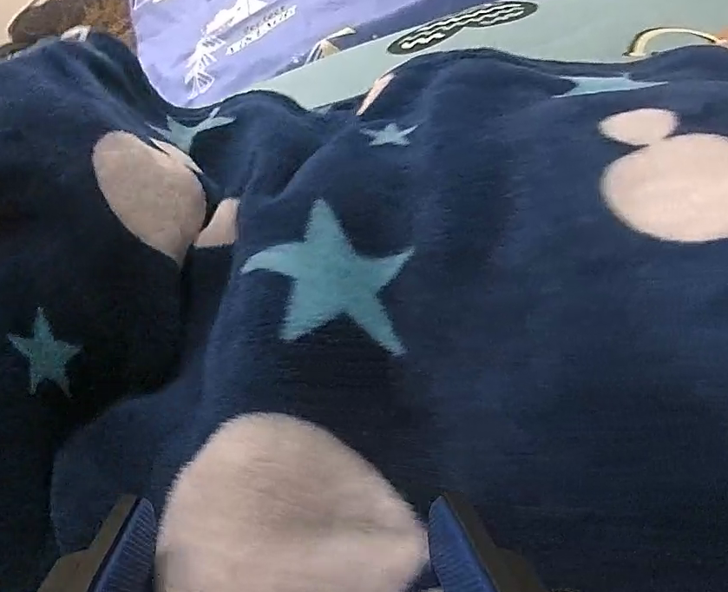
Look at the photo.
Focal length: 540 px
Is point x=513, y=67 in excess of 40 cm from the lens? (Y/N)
N

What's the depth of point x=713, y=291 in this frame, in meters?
Point x=713, y=291 sits about 0.112 m away.

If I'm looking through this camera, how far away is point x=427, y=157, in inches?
7.7 in from the camera.

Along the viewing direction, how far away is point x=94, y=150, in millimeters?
About 158 mm.

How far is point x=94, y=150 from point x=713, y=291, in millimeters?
Around 185 mm.

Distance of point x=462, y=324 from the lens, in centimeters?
Approximately 14.2 cm.

